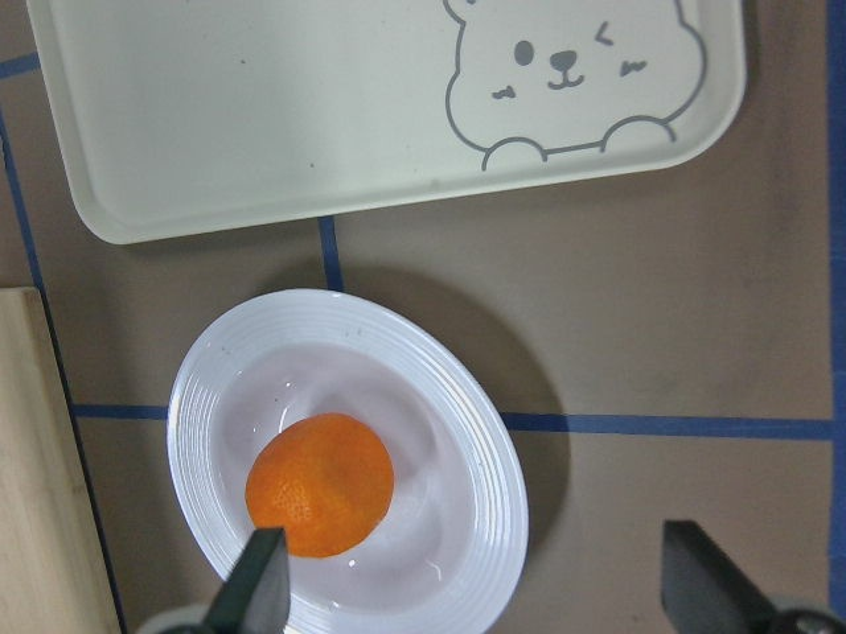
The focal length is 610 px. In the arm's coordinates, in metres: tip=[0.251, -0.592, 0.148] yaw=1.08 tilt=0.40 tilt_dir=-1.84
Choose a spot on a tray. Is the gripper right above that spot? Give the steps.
Tray: pixel (209, 115)
Going straight down, the gripper lands at: (572, 381)
Offset right in the picture ≈ -0.201 m
Offset up in the picture ≈ 0.137 m
Picture right, in the arm's axes = (cos(yaw), sin(yaw)) = (cos(1.08), sin(1.08)) = (0.471, 0.882)
Picture up, in the arm's axes = (-sin(yaw), cos(yaw)) = (-0.882, 0.471)
Move = offset right × picture right + offset up × picture up = -0.201 × (0.471, 0.882) + 0.137 × (-0.882, 0.471) = (-0.216, -0.113) m
New position = tip + move = (0.251, -0.592) + (-0.216, -0.113) = (0.035, -0.705) m
Distance to move = √((-0.216)² + (-0.113)²) = 0.244 m
Lined up (within 0.02 m)? 0.244 ≥ 0.02, so no
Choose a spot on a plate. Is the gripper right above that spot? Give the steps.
Plate: pixel (292, 355)
Going straight down, the gripper lands at: (572, 381)
Offset right in the picture ≈ -0.147 m
Offset up in the picture ≈ 0.006 m
Picture right, in the arm's axes = (cos(yaw), sin(yaw)) = (cos(1.08), sin(1.08)) = (0.471, 0.882)
Picture up, in the arm's axes = (-sin(yaw), cos(yaw)) = (-0.882, 0.471)
Move = offset right × picture right + offset up × picture up = -0.147 × (0.471, 0.882) + 0.006 × (-0.882, 0.471) = (-0.075, -0.127) m
New position = tip + move = (0.251, -0.592) + (-0.075, -0.127) = (0.176, -0.719) m
Distance to move = √((-0.075)² + (-0.127)²) = 0.147 m
Lined up (within 0.02 m)? 0.147 ≥ 0.02, so no
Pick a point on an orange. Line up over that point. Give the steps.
Orange: pixel (321, 478)
Going straight down, the gripper lands at: (572, 381)
Offset right in the picture ≈ -0.108 m
Offset up in the picture ≈ -0.043 m
Picture right, in the arm's axes = (cos(yaw), sin(yaw)) = (cos(1.08), sin(1.08)) = (0.471, 0.882)
Picture up, in the arm's axes = (-sin(yaw), cos(yaw)) = (-0.882, 0.471)
Move = offset right × picture right + offset up × picture up = -0.108 × (0.471, 0.882) + (-0.043) × (-0.882, 0.471) = (-0.013, -0.116) m
New position = tip + move = (0.251, -0.592) + (-0.013, -0.116) = (0.238, -0.708) m
Distance to move = √((-0.013)² + (-0.116)²) = 0.117 m
Lined up to begin with (within 0.02 m)? 0.117 ≥ 0.02, so no
